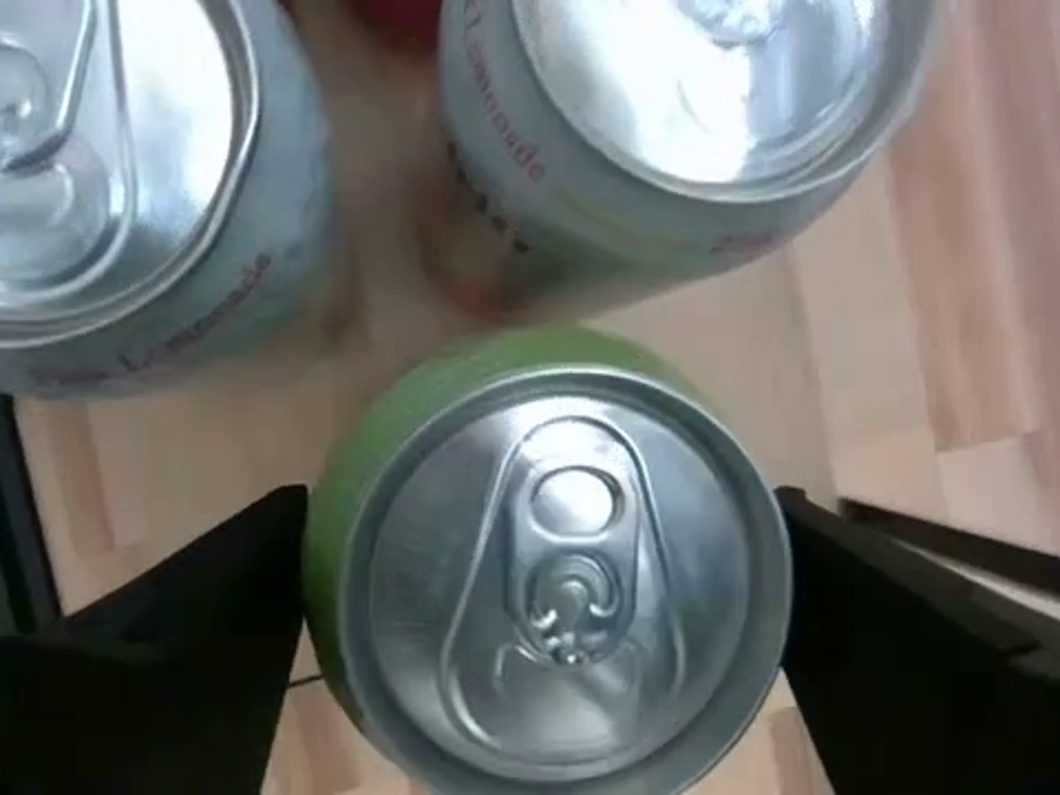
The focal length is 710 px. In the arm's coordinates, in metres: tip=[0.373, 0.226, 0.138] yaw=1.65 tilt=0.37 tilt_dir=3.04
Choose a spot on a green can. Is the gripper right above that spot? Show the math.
Green can: at (548, 562)
Spot straight below the gripper: (540, 521)
Gap right in the picture ≈ -0.004 m
Gap up in the picture ≈ 0.000 m
Picture right, in the arm's axes = (cos(yaw), sin(yaw)) = (cos(1.65), sin(1.65)) = (-0.079, 0.997)
Picture up, in the arm's axes = (-sin(yaw), cos(yaw)) = (-0.997, -0.079)
Move = gap right · picture right + gap up · picture up = -0.004 · (-0.079, 0.997) + 0.000 · (-0.997, -0.079) = (0.000, -0.004) m
Goal = tip + move = (0.373, 0.226) + (0.000, -0.004) = (0.373, 0.222) m
Length of the move = √(0.000² + (-0.004)²) = 0.004 m
Lined up (within 0.02 m)? 0.004 < 0.02, so yes
